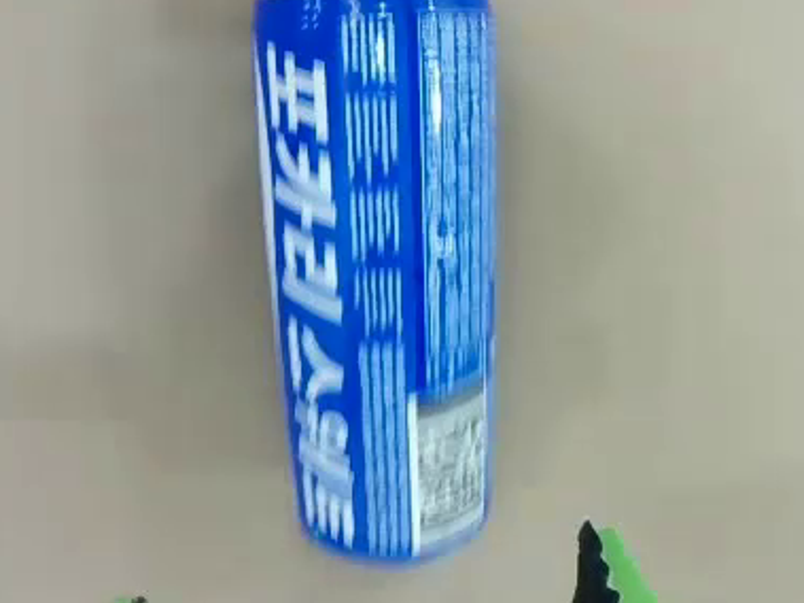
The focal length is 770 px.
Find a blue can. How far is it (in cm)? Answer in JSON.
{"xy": [374, 60], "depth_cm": 13.6}
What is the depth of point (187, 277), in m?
0.20
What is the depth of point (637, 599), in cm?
12.4
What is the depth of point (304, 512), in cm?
19.2
